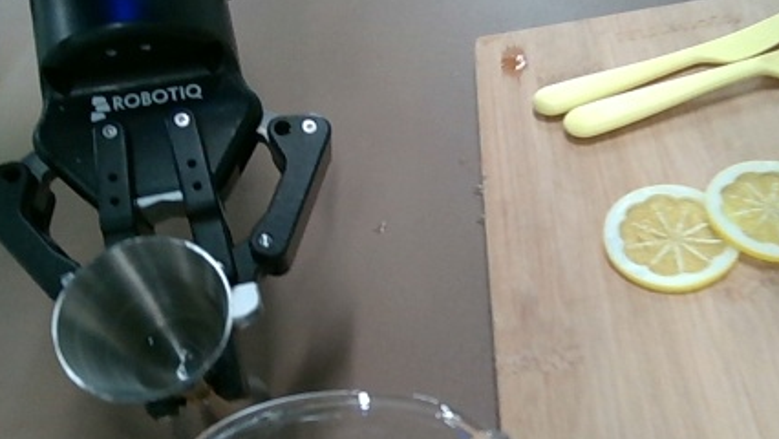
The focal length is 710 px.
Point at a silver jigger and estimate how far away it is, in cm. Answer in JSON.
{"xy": [141, 321], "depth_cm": 20.2}
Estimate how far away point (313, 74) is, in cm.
49.1
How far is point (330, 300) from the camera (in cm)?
35.5
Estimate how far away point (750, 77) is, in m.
0.36
